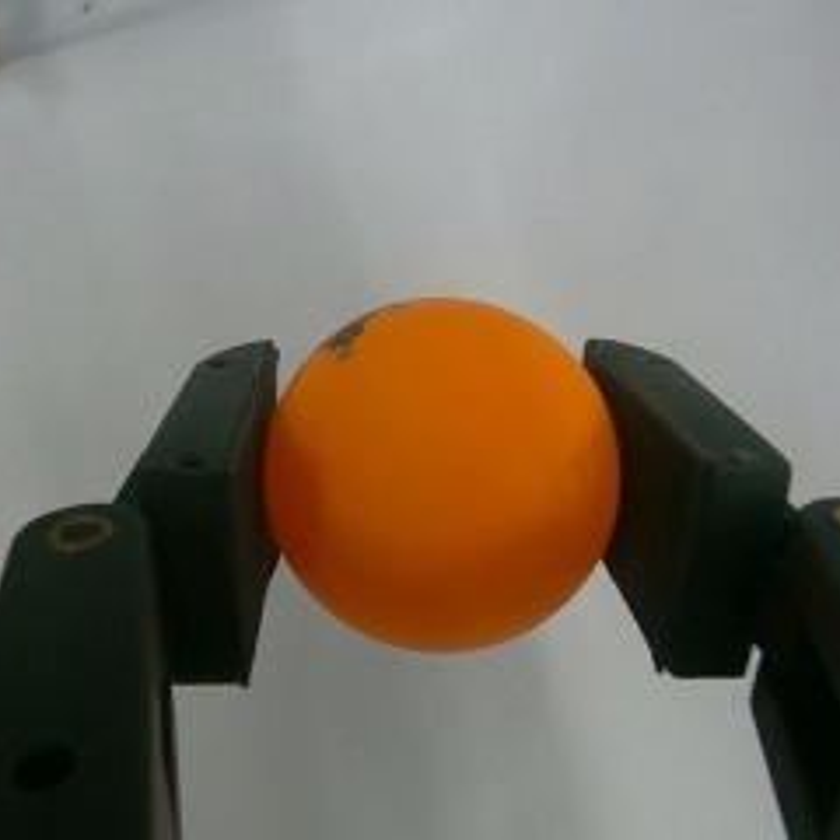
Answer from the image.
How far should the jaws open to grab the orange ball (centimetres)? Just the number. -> 4.1
